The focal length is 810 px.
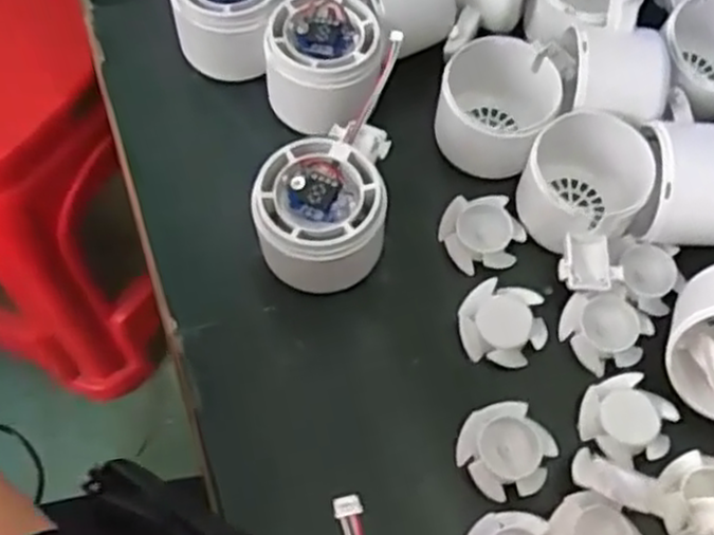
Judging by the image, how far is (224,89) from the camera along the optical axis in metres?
0.446

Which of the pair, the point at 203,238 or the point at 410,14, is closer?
the point at 410,14

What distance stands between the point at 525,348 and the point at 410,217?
86 mm

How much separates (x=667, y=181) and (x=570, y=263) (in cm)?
5.7

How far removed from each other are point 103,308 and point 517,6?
0.668m

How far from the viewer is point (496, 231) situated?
0.410 metres

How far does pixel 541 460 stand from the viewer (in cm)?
34.9

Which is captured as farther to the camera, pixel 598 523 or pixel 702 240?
pixel 702 240

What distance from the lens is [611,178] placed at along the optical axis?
1.377 ft

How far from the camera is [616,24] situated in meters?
0.404

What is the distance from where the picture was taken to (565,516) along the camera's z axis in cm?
33.4

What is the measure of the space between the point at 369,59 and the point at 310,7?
45mm

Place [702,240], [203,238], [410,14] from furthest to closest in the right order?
[203,238]
[410,14]
[702,240]

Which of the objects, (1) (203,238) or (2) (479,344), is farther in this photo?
(1) (203,238)

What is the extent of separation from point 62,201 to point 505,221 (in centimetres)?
51.8

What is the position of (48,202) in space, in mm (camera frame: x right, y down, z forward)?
(-289, -61, 776)

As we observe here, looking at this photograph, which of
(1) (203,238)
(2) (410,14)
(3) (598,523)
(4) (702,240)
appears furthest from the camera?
(1) (203,238)

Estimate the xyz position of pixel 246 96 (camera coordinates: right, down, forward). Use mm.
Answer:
(-60, -93, 447)

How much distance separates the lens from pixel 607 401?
1.183 ft

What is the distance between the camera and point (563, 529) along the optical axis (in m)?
0.334

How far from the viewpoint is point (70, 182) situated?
774mm

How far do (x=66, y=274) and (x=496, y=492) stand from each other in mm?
653

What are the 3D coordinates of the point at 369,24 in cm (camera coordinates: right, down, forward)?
(0.7, -11.9, 39.8)
